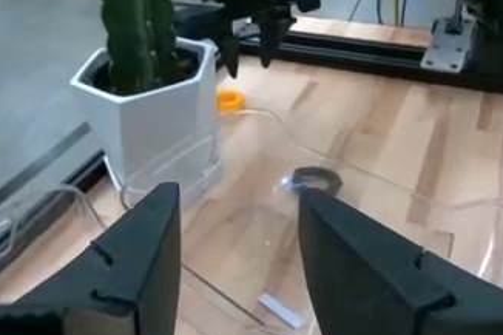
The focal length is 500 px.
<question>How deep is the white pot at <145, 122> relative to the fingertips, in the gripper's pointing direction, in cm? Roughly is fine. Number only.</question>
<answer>33</answer>
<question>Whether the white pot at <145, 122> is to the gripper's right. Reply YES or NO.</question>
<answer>NO</answer>
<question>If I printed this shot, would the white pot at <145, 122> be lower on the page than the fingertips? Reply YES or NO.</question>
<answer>NO</answer>
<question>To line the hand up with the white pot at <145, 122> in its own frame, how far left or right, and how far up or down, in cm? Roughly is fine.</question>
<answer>6 left; 10 down</answer>
